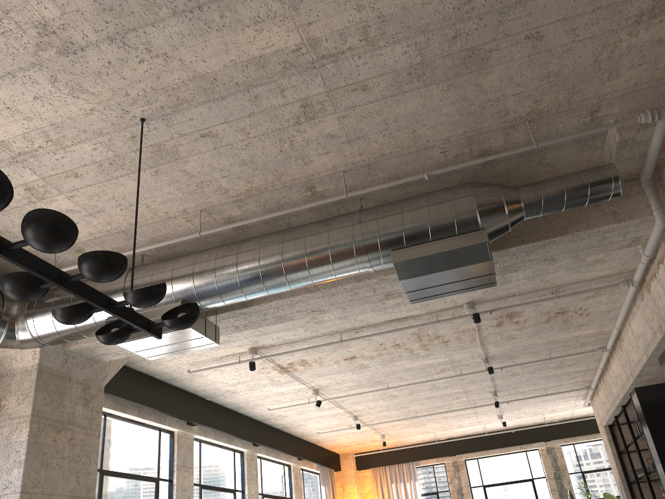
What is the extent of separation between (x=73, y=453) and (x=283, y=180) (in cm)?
325

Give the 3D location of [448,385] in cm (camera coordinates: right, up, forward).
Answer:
(190, -223, 942)

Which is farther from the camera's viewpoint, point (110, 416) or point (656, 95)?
point (110, 416)

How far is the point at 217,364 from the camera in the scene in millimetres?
7188

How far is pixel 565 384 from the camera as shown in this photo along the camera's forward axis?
1029 centimetres

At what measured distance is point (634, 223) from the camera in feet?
14.0

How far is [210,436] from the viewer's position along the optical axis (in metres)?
8.70

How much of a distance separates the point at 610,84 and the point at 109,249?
3875 millimetres

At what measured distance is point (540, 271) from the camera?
18.8 ft

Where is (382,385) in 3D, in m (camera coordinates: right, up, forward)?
(0.78, -2.12, 8.98)

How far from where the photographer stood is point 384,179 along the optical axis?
14.0 ft

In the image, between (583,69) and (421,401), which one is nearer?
(583,69)

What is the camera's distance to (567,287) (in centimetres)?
616

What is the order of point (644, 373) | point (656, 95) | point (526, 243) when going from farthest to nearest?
point (644, 373)
point (526, 243)
point (656, 95)

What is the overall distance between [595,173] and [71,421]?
4.86 meters

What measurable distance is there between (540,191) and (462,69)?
42.0 inches

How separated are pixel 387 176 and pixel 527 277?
93.9 inches

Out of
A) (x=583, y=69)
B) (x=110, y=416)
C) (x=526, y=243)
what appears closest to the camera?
(x=583, y=69)

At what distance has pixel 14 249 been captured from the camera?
2.15 metres

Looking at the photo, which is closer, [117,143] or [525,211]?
[117,143]

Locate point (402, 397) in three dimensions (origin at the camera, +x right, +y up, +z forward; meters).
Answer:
(1.21, -2.54, 9.85)

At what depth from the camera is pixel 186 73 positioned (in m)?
3.16

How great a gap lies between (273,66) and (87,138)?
4.14 ft
